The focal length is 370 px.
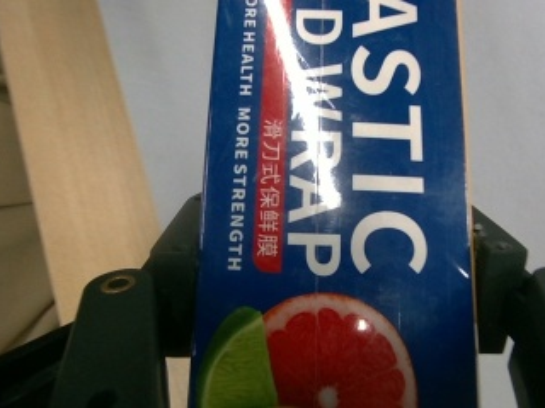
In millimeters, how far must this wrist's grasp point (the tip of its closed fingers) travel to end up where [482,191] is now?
82

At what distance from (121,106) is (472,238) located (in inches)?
7.79

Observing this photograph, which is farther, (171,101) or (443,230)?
(171,101)

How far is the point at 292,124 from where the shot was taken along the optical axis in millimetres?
78

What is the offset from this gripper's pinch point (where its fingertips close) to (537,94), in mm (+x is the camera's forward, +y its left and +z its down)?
(41, -98, -55)

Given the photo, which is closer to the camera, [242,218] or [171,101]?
[242,218]

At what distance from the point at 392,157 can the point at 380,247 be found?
0.062ft

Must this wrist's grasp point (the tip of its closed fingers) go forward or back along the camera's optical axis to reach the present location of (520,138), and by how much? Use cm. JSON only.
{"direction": "forward", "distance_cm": 3.9}

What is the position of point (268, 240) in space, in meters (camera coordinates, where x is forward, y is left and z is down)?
(0.074, 0.001, 0.007)

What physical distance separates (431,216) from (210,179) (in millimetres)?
46

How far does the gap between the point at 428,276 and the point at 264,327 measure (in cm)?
3.3

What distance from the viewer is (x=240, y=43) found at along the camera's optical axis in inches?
3.25

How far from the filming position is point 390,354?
0.068 m

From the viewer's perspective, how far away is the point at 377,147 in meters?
0.076

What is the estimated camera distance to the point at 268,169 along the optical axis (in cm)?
7.7

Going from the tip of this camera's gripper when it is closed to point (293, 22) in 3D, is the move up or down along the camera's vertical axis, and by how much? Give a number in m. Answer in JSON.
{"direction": "up", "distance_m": 0.047}

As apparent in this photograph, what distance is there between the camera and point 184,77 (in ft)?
0.633

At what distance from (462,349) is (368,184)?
0.120 ft

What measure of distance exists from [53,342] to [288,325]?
0.144ft

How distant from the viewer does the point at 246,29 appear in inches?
3.27

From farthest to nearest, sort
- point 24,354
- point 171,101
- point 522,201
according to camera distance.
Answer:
point 171,101 > point 522,201 > point 24,354

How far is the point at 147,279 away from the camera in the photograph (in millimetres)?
73

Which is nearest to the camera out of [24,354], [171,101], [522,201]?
[24,354]

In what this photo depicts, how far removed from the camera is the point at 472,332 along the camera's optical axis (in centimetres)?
6.9

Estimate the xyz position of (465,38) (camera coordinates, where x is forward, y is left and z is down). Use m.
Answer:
(0.164, -0.090, -0.077)

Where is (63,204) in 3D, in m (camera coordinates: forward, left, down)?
(0.207, 0.112, 0.001)

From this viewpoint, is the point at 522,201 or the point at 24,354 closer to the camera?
the point at 24,354
